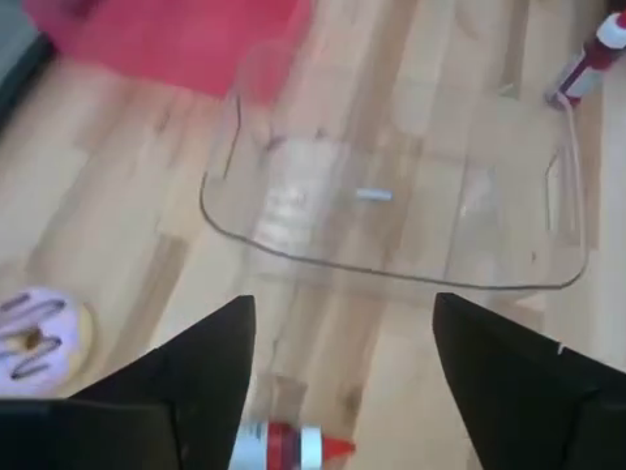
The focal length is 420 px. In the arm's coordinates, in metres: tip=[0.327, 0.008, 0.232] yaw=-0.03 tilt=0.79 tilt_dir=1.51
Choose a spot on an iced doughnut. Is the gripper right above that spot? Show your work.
Iced doughnut: pixel (31, 340)
Where the gripper would land: (315, 397)
Gap right in the picture ≈ -0.211 m
Gap up in the picture ≈ 0.035 m
Picture right, in the arm's axes = (cos(yaw), sin(yaw)) = (cos(-0.03), sin(-0.03)) = (1.000, -0.030)
Picture up, in the arm's axes = (-sin(yaw), cos(yaw)) = (0.030, 1.000)
Move = gap right × picture right + gap up × picture up = -0.211 × (1.000, -0.030) + 0.035 × (0.030, 1.000) = (-0.210, 0.041) m
Target = tip + move = (0.327, 0.008) + (-0.210, 0.041) = (0.117, 0.049) m
Distance to move = √((-0.210)² + 0.041²) = 0.214 m
Lined up (within 0.02 m)? 0.214 ≥ 0.02, so no
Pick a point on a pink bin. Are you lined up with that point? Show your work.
Pink bin: pixel (104, 30)
Where the gripper would land: (315, 397)
Gap right in the picture ≈ -0.200 m
Gap up in the picture ≈ 0.314 m
Picture right, in the arm's axes = (cos(yaw), sin(yaw)) = (cos(-0.03), sin(-0.03)) = (1.000, -0.030)
Picture up, in the arm's axes = (-sin(yaw), cos(yaw)) = (0.030, 1.000)
Move = gap right × picture right + gap up × picture up = -0.200 × (1.000, -0.030) + 0.314 × (0.030, 1.000) = (-0.191, 0.320) m
Target = tip + move = (0.327, 0.008) + (-0.191, 0.320) = (0.136, 0.328) m
Distance to move = √((-0.191)² + 0.320²) = 0.373 m
Lined up (within 0.02 m)? 0.373 ≥ 0.02, so no
